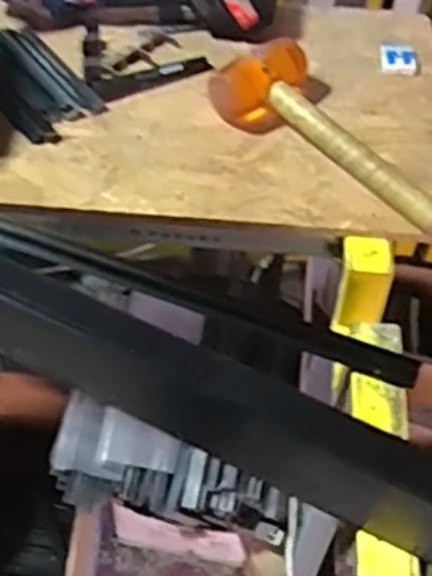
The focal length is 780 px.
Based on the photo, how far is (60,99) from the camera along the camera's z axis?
86.4 centimetres

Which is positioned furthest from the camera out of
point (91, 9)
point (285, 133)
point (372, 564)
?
point (91, 9)

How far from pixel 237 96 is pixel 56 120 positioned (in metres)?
0.201

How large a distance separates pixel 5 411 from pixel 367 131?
761 mm

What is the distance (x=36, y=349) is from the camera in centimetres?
82.0

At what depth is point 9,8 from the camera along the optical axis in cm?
96.3

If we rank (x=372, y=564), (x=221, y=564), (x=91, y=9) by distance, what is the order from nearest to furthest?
(x=372, y=564) → (x=91, y=9) → (x=221, y=564)

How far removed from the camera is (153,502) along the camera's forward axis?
1070 mm

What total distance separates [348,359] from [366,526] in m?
0.153

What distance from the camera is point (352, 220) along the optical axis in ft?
2.573

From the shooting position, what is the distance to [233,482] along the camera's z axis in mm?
1051

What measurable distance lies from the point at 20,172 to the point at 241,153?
0.234 m

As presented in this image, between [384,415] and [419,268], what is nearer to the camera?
[384,415]

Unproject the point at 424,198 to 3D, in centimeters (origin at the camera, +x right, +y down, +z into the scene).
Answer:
(20.4, -8.8, 77.8)

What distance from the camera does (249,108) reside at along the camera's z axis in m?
0.846

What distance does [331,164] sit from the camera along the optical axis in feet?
2.719

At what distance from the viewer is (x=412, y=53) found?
0.935 metres

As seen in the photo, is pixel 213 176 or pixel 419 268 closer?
pixel 213 176

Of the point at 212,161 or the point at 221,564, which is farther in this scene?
the point at 221,564

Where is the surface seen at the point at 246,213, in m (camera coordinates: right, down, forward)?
(0.031, -0.075, 0.791)

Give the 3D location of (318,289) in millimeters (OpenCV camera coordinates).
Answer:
(149, 2, 1152)

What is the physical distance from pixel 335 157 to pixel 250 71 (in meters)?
0.132

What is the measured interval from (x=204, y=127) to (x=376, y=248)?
0.761ft
